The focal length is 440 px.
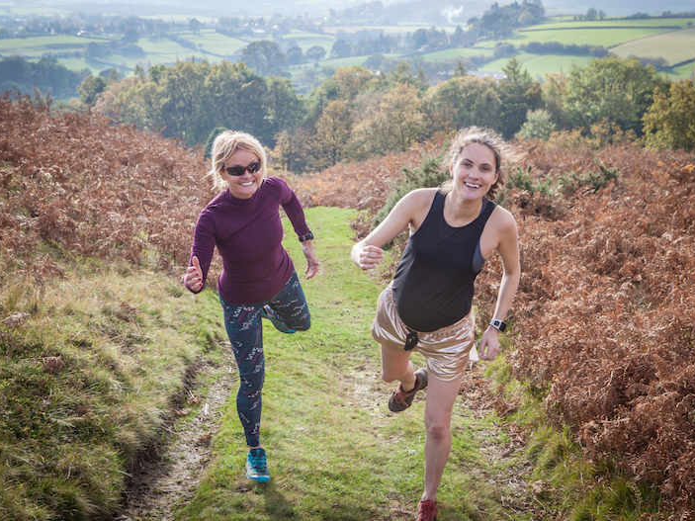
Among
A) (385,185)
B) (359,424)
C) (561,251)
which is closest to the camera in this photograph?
(359,424)

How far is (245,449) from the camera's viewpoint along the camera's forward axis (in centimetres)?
443

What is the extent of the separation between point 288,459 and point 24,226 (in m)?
5.73

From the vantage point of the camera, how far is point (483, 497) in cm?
396

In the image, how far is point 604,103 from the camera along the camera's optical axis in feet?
196

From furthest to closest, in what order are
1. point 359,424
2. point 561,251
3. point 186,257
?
point 186,257 → point 561,251 → point 359,424

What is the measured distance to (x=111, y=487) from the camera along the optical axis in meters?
3.56

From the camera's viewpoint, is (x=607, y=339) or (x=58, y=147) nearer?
(x=607, y=339)

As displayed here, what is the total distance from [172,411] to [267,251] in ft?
7.65

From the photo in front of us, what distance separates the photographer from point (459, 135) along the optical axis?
3756 mm

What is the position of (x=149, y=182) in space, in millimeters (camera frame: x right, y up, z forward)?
(-4994, 1975, 11072)

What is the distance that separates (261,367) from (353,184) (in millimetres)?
18298

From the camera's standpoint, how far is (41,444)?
3585 millimetres

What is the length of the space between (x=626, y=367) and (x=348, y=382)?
3.41m

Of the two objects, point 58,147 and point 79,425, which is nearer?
point 79,425

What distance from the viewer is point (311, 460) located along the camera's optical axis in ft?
14.1

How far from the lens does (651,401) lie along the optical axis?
3663mm

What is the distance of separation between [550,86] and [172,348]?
271ft

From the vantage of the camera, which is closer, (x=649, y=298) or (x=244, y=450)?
(x=244, y=450)

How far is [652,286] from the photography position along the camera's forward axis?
5.73 m

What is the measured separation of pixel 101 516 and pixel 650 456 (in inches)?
168

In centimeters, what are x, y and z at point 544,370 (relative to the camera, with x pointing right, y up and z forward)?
(219, -122, 481)

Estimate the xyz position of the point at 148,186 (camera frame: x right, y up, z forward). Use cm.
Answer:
(-493, 184, 1088)
